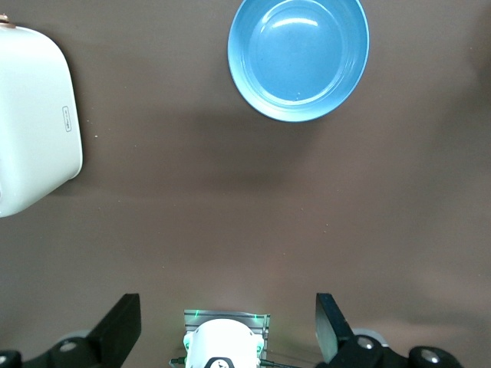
In the wrist camera image, does the blue plate at (299, 51) need to be moved right or left to be at the white toaster?
left
Starting from the blue plate at (299, 51), which way in the image do you go to reach the white toaster: up or down?
down
